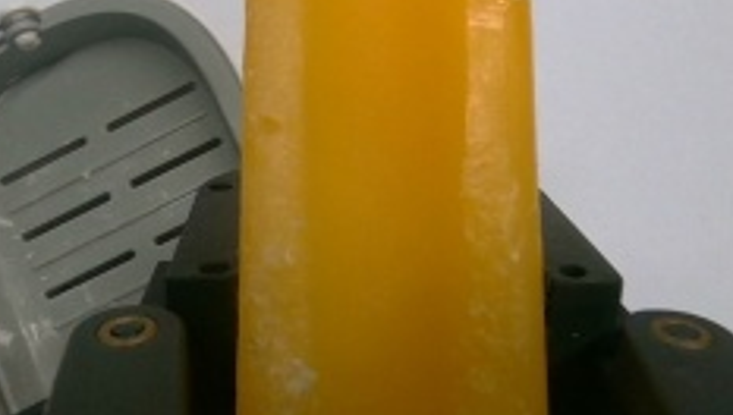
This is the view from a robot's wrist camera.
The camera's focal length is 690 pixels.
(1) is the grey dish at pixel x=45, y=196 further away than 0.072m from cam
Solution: Yep.
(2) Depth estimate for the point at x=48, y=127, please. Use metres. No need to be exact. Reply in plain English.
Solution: It's roughly 0.17m from the lens.
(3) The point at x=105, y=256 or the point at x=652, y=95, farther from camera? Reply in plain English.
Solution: The point at x=652, y=95 is farther.
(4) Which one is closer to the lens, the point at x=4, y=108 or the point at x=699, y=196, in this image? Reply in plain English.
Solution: Looks like the point at x=4, y=108.
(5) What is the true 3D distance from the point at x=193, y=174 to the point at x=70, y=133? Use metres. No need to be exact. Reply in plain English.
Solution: I'd say 0.03m.
